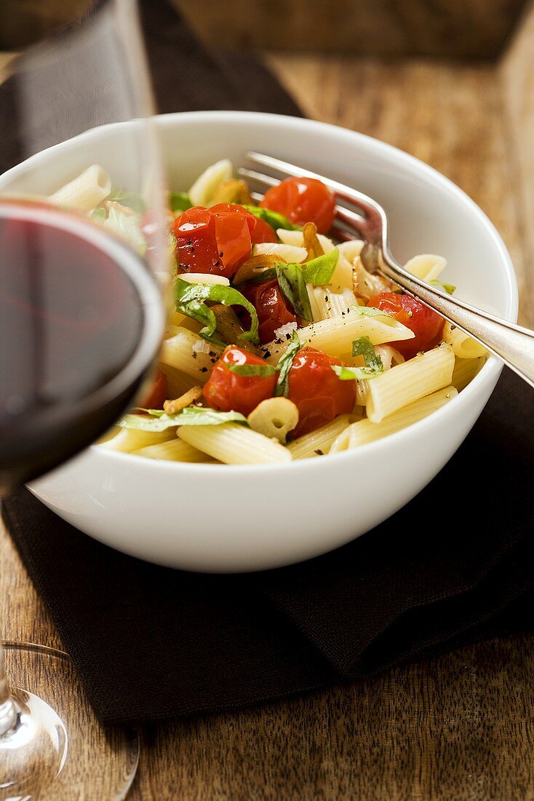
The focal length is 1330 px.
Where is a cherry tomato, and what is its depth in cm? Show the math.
Position in the image: (318, 390)
Edge pixels: (311, 347), (324, 424)
Apparent span = √((324 − 311)² + (424 − 347)²) = 78 px
Actual span ≈ 2.4 cm
Distance = focal length × actual span ÷ apparent span = 1330 × 2.4 ÷ 78 = 40.9 cm
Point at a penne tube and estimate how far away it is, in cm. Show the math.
Position in the image: (345, 333)
Edge pixels: (263, 347), (404, 325)
Apparent span = √((404 − 263)² + (347 − 325)²) = 143 px
Actual span ≈ 4.7 cm
Distance = focal length × actual span ÷ apparent span = 1330 × 4.7 ÷ 143 = 43.7 cm
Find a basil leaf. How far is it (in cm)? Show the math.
Position in the image: (180, 419)
Edge pixels: (118, 424), (242, 416)
Apparent span = √((242 − 118)² + (424 − 416)²) = 124 px
Actual span ≈ 3.8 cm
Distance = focal length × actual span ÷ apparent span = 1330 × 3.8 ÷ 124 = 40.8 cm
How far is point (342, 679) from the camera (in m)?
0.396
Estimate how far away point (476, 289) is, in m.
0.482
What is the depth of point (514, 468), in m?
0.457
